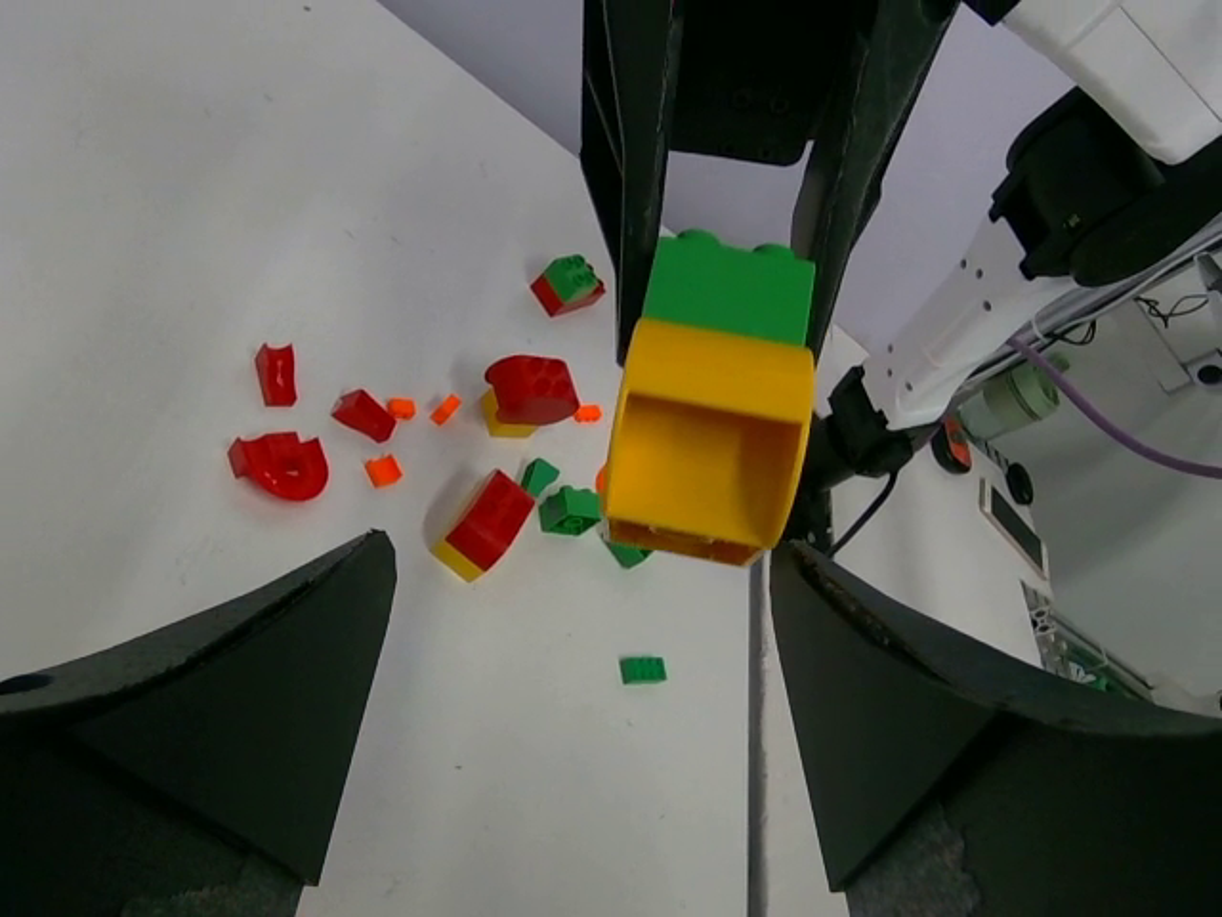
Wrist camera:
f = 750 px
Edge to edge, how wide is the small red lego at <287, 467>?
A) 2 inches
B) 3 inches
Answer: A
